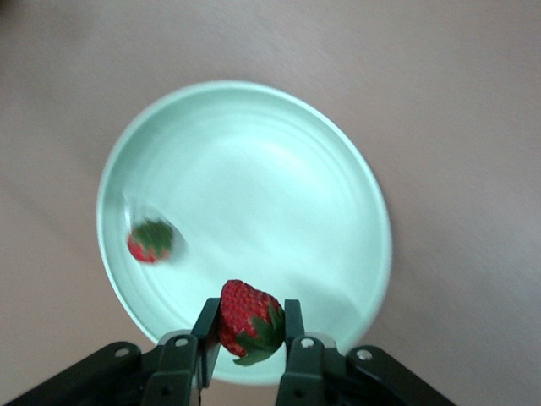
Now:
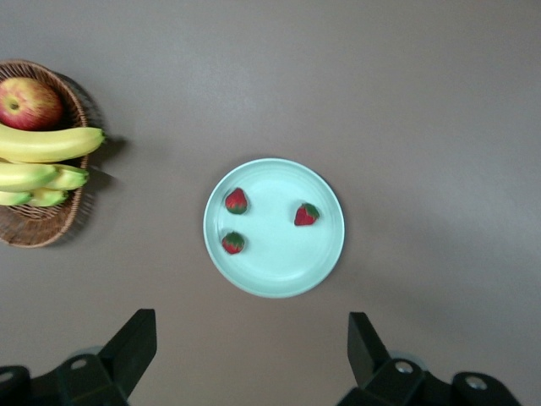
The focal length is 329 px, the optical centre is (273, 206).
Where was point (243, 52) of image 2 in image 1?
out of view
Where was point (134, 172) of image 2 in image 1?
[15, 51]
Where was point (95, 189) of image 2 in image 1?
out of view
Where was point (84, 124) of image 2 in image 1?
out of view
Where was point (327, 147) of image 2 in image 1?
[401, 102]
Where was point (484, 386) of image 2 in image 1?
on the gripper
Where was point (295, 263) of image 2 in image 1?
hidden
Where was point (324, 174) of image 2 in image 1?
[373, 160]
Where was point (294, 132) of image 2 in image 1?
[338, 48]
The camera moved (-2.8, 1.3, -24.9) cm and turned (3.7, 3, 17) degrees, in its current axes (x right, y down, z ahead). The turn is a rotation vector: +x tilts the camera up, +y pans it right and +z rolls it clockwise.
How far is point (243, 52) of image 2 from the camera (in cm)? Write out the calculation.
In image 1: out of view, so can't triangulate
Depth ~ 44.6 cm
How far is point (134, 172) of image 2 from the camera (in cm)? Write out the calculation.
In image 1: (15, 51)
Lens distortion: small
With the camera's turn undone = (15, 51) rotated by (-3.7, -3, -17) degrees = (-41, 155)
Parallax in x = -41 - 134 = -175 px
Pixels from centre = -41 - 273 = -314 px
Depth = (focal length * move right - pixels from centre * move ahead) / parallax = (329 * (-2.8) - (-314) * (-24.9)) / (-175) = (-921.2 - 7818.6) / (-175) = -8739.8 / (-175) = 49.9 cm
